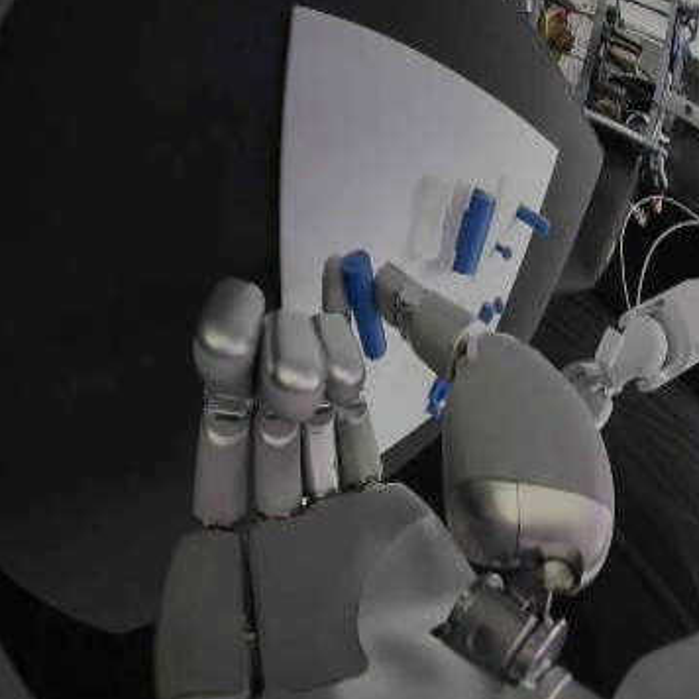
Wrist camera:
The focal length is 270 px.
Distance of the point at [154, 281] from the lens? Roughly is fine. Say it as you would aloud.
Answer:
Five inches.
Distance of the point at [195, 93] from the lens? Roughly is fine. Say it as you would aloud.
Answer:
Three inches.
Distance of the point at [273, 63] from the lens? Roughly is fine. Say it as you would aloud.
Answer:
Four inches.
Distance of the point at [385, 163] from the lens? Roughly is fine. Say it as you would aloud.
Answer:
Six inches.
